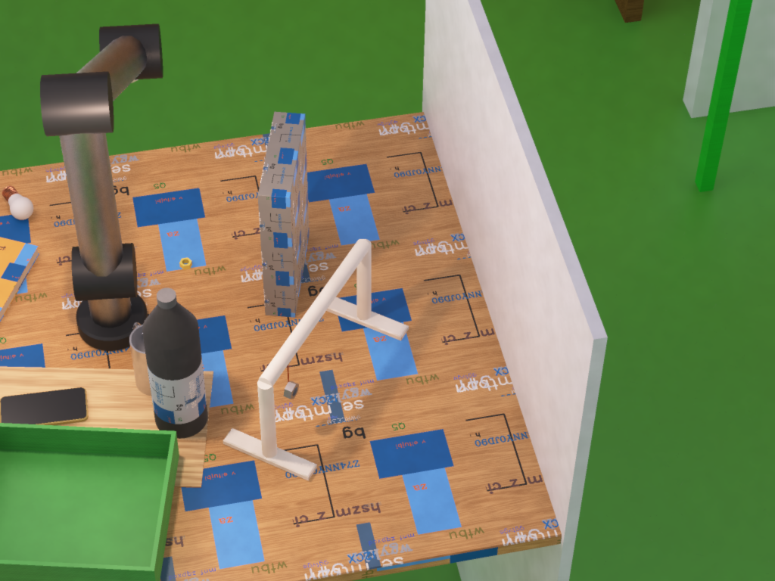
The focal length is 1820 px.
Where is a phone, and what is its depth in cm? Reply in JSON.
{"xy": [45, 407], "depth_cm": 303.6}
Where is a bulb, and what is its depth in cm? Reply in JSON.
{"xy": [17, 203], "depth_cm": 330.2}
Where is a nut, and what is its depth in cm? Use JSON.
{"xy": [291, 389], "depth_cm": 293.1}
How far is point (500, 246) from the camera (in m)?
3.018
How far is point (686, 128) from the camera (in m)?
4.872
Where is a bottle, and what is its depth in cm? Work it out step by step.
Position in the image: (175, 367)
Edge pixels: (148, 366), (202, 359)
Size in the image = sqrt((202 - 148)**2 + (366 - 359)**2) = 54 px
True size ~ 8.6 cm
Depth = focal length * true size / size in the image = 1820 * 8.6 / 54 = 289.9 cm
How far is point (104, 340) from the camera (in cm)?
310.5
